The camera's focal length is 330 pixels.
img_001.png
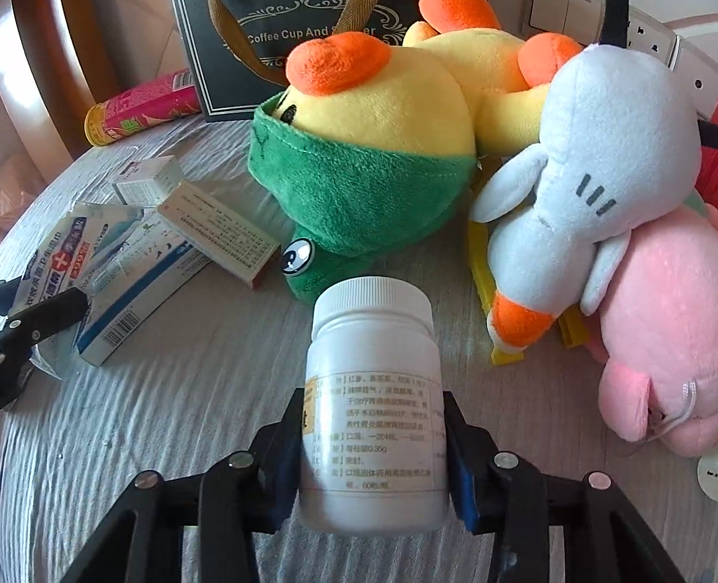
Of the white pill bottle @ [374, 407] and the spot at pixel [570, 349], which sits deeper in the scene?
spot at pixel [570, 349]
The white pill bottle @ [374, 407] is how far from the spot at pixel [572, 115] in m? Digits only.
0.105
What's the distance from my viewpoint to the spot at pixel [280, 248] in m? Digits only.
0.180
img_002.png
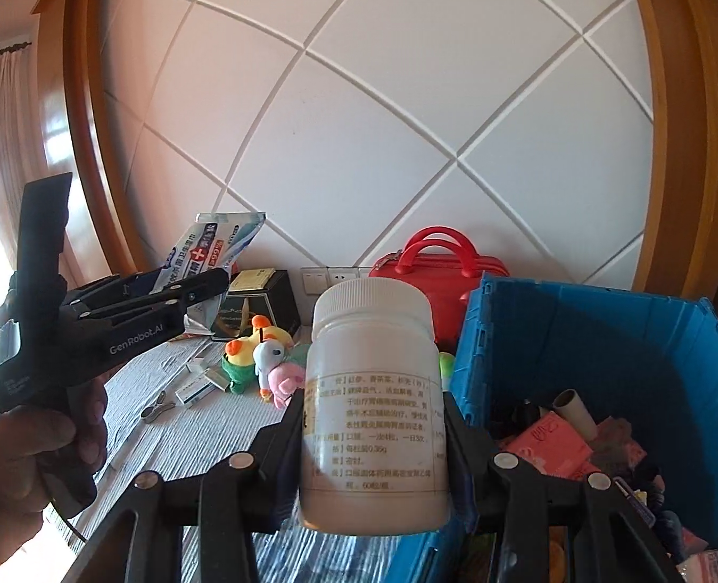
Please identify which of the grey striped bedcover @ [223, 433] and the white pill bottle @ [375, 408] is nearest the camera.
white pill bottle
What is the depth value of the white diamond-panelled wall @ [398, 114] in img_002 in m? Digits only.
0.614
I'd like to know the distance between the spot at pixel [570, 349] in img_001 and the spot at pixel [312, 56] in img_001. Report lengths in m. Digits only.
0.180
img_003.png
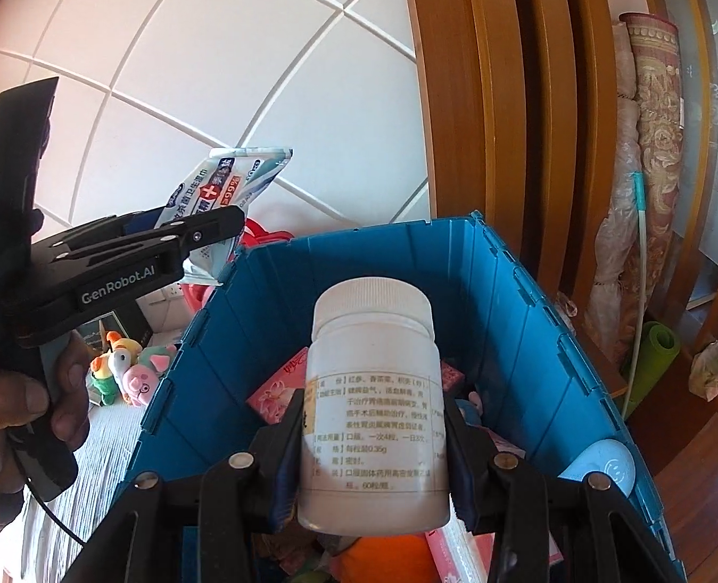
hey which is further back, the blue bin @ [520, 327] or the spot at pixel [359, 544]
blue bin @ [520, 327]
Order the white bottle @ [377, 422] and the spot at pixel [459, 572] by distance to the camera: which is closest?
white bottle @ [377, 422]
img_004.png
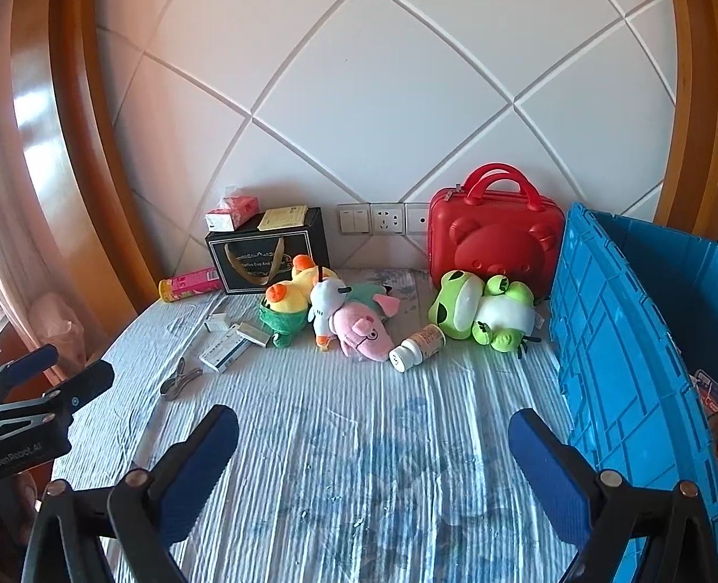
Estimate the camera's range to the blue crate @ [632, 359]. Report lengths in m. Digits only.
0.233
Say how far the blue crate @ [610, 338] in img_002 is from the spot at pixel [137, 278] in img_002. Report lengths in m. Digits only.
0.597
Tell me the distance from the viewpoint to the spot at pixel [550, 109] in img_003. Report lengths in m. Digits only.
0.529
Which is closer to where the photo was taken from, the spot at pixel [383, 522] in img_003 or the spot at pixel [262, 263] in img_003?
spot at pixel [383, 522] in img_003
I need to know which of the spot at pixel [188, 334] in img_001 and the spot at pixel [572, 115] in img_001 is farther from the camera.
spot at pixel [188, 334] in img_001
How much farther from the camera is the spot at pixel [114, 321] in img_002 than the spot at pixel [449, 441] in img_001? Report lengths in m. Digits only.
0.048
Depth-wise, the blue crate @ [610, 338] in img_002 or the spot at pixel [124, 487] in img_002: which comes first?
blue crate @ [610, 338] in img_002
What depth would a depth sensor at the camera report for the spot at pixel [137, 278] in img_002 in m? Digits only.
0.203
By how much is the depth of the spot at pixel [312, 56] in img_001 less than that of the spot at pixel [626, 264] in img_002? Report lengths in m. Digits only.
0.482
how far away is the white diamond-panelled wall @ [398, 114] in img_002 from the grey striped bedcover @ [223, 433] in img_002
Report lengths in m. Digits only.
0.787
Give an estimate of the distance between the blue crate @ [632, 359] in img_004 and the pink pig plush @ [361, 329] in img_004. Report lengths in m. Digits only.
0.434
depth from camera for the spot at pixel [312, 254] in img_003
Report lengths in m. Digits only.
0.540
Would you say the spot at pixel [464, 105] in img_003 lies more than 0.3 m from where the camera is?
Yep.
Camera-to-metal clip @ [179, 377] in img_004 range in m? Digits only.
0.600
